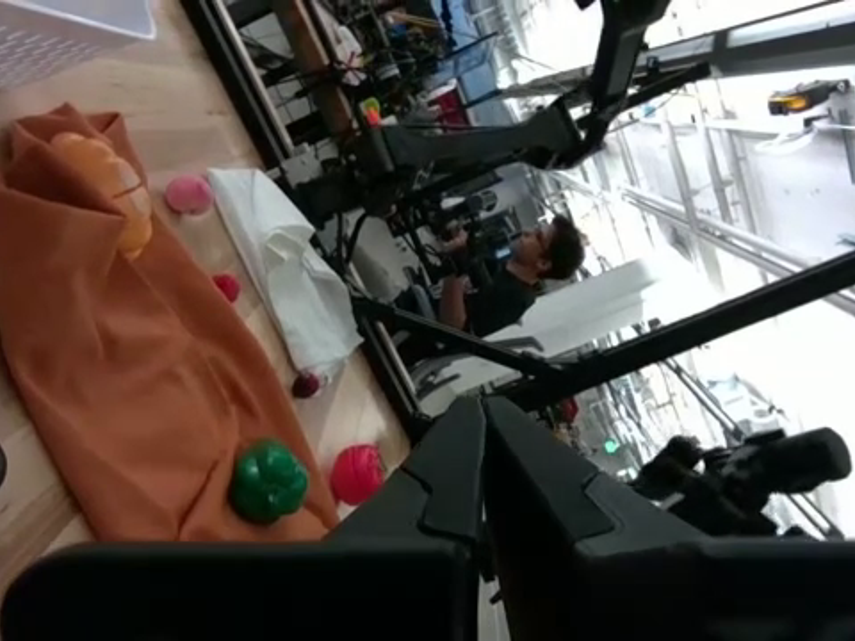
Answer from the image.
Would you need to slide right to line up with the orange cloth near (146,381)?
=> No.
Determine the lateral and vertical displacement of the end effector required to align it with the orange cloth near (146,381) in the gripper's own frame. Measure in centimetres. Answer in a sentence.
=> The sideways and vertical offset from the gripper's axis to the orange cloth near (146,381) is 17.2 cm left and 8.2 cm down.
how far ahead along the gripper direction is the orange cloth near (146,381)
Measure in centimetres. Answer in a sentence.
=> The approach depth from the fingertips to the orange cloth near (146,381) is about 19.0 cm.
